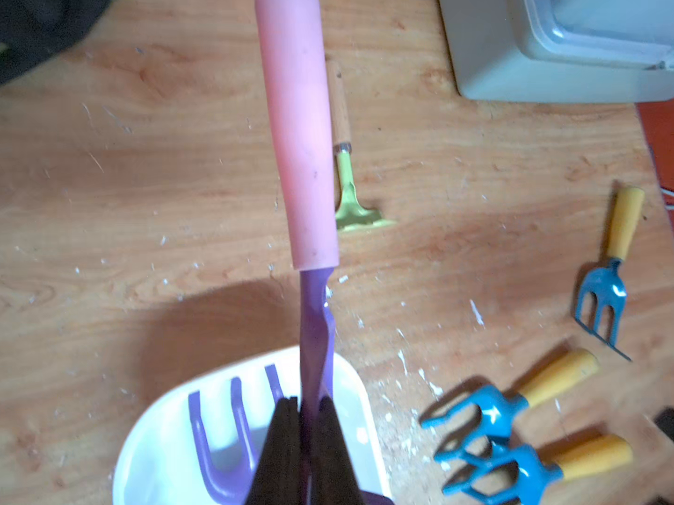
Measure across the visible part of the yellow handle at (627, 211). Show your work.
Actual size ≈ 9.9 cm
Edges: (616, 257), (633, 187)
Size in the image = √((633 - 616)² + (257 - 187)²) = 72 px
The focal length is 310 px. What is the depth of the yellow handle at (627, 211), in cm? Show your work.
Depth = focal length × actual size / size in the image = 310 × 9.9 / 72 = 42.6 cm
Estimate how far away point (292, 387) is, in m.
0.26
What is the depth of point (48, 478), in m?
0.22
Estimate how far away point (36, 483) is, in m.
0.22
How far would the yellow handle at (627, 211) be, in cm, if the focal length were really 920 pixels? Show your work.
Depth = focal length × actual size / size in the image = 920 × 9.9 / 72 = 126.5 cm
